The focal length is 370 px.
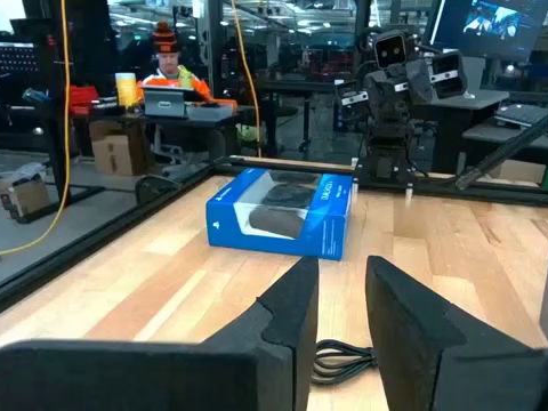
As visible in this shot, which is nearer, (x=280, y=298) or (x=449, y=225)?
(x=280, y=298)

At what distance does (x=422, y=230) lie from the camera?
0.571 meters

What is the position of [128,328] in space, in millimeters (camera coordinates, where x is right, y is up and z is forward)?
(-139, -118, 367)

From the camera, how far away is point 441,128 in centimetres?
106.1

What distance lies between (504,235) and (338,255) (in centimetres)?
28.6

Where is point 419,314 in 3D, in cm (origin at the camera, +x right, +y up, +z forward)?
(2.7, -2.1, 6.7)

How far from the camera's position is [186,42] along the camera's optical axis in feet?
9.737

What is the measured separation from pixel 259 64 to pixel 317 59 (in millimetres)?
494

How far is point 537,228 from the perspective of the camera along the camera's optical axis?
1.890ft

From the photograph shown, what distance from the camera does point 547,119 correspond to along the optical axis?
665 millimetres

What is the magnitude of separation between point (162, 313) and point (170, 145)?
8.155 feet

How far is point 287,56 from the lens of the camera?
312.5 centimetres

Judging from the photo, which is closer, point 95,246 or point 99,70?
point 95,246

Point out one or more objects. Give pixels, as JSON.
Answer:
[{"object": "black cable", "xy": [339, 360]}]

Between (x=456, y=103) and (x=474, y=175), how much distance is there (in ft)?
1.370

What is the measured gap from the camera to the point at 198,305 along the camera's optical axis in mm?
399

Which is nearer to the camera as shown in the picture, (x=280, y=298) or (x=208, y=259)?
(x=280, y=298)

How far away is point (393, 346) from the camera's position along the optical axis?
0.077m
